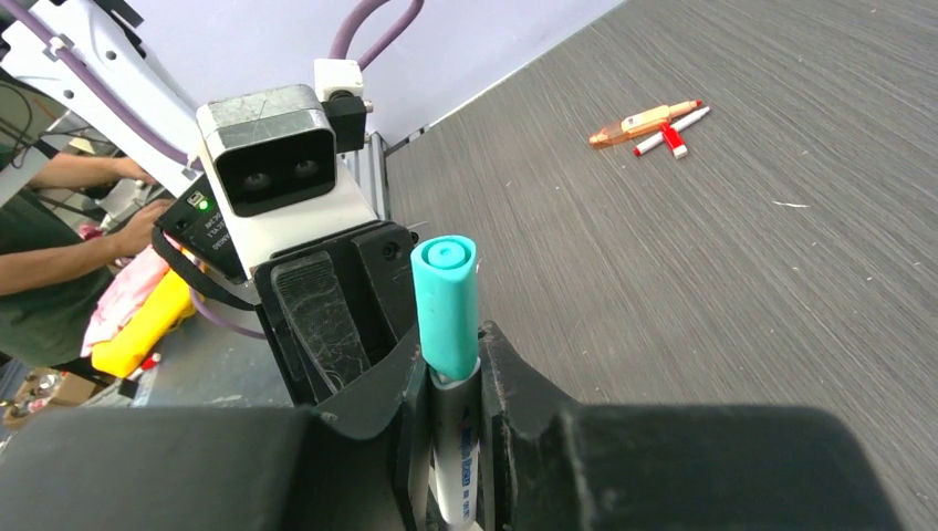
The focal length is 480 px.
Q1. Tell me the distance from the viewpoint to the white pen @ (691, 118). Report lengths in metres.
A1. 0.474m

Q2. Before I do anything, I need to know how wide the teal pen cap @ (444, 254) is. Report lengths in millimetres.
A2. 12mm

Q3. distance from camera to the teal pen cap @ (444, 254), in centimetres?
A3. 9.4cm

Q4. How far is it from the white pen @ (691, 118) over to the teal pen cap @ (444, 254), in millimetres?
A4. 469mm

